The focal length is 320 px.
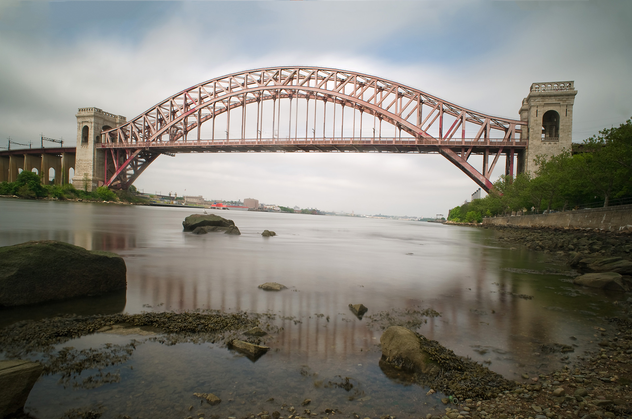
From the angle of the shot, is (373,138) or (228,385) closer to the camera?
(228,385)

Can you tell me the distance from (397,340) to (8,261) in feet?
18.6

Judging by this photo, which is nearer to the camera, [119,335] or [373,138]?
[119,335]

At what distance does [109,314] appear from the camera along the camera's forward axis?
186 inches

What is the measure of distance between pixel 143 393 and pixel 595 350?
5.32m

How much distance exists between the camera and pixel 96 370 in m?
3.15

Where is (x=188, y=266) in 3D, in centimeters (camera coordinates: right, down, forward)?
(-350, 157, 891)

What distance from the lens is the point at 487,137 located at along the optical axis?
147ft

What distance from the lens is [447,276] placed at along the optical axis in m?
9.38

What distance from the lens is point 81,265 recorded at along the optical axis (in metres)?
5.52

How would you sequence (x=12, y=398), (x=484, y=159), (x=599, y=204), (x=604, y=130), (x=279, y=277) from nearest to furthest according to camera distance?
(x=12, y=398)
(x=279, y=277)
(x=604, y=130)
(x=599, y=204)
(x=484, y=159)

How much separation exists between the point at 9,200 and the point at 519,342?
223 feet

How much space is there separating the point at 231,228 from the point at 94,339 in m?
17.9

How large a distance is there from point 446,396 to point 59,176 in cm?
9923

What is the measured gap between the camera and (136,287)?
20.7 ft

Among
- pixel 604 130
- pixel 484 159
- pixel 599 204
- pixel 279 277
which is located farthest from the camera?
pixel 484 159

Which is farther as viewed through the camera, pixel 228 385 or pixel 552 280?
pixel 552 280

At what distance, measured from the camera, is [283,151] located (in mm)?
53969

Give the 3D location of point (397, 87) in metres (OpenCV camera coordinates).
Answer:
(12.48, -18.64, 49.69)

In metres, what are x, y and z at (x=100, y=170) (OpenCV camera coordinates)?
(-43.60, -7.89, 65.62)

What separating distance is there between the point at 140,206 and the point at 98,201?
12.1 m

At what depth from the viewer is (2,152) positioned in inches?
2995

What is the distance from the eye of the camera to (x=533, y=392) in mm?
3057
